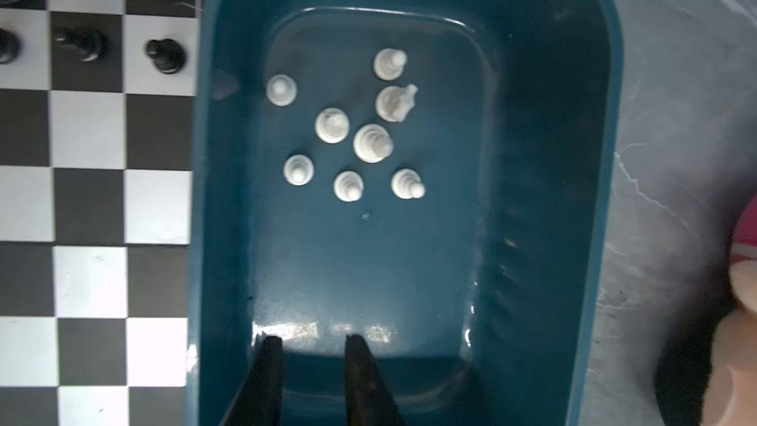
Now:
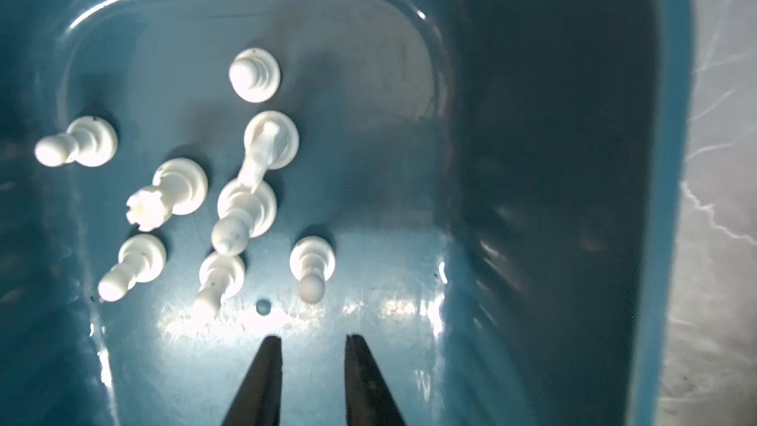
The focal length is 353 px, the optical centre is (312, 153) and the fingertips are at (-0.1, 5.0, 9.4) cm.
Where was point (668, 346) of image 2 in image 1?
[611, 268]
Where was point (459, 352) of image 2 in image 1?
[491, 254]
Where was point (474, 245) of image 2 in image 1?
[506, 181]
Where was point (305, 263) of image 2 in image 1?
[407, 181]
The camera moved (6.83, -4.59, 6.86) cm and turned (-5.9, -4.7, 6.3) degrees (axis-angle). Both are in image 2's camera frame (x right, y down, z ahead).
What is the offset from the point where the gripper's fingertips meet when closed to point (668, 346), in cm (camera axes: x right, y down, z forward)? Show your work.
Match in image 1: (611, 268)
Lens distortion: small
Corrected for the turn = (611, 268) rotated by (5.9, 4.7, -6.3) degrees = (666, 200)
Shift in y = 200 − 346 = -146 px
Pixels from centre = 200 − 153 = 47 px
Depth = (focal length × move down − pixels from centre × move ahead) / shift = (353 × (-4.59) − 47 × 6.86) / (-146) = (-1620.27 − 322.42) / (-146) = -1942.69 / (-146) = 13.3 cm
Right of the camera ≈ 13.5 cm
Down from the camera ≈ 6.8 cm
From the fingertips = (right, down, depth) − fingertips = (13.5, 6.8, 13.3) − (-0.1, 5.0, 9.4) = (13.6, 1.8, 3.9) cm
If I closed now, would that point be between the fingertips? no
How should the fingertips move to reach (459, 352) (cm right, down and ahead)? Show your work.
Match in image 1: (491, 254)
Lens distortion: small
Corrected for the turn = (491, 254) rotated by (5.9, 4.7, -6.3) degrees = (533, 197)
Shift in y = 197 − 352 = -155 px
Pixels from centre = 197 − 153 = 44 px
Depth = (focal length × move down − pixels from centre × move ahead) / shift = (353 × (-4.59) − 44 × 6.86) / (-155) = (-1620.27 − 301.84) / (-155) = -1922.11 / (-155) = 12.4 cm
Right of the camera ≈ 5.2 cm
Down from the camera ≈ 6.6 cm
From the fingertips = (right, down, depth) − fingertips = (5.2, 6.6, 12.4) − (-0.1, 5.0, 9.4) = (5.3, 1.6, 3.0) cm
If I closed now, would that point be between the fingertips? no
